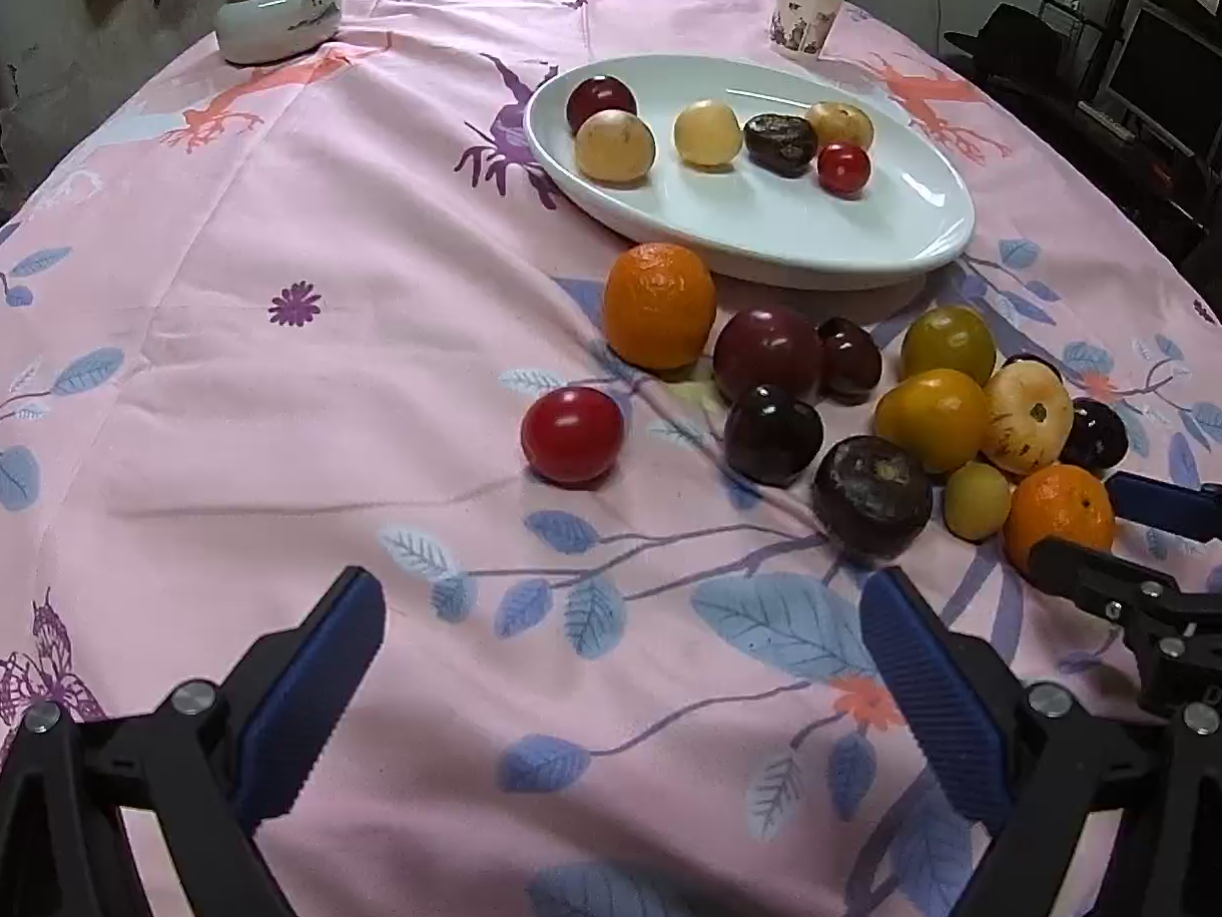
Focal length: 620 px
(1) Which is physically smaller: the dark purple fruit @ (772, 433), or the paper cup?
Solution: dark purple fruit
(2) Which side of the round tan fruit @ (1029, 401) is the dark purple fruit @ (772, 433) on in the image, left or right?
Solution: left
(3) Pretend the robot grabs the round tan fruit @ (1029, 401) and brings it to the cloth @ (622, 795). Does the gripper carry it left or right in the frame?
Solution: left
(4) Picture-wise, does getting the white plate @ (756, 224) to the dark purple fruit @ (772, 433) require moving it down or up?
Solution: down
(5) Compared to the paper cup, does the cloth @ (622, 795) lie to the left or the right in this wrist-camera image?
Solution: left
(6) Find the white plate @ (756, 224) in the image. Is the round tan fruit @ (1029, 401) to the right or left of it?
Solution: right
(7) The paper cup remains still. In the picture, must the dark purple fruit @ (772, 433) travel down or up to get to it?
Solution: up
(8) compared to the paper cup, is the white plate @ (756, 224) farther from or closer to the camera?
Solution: closer
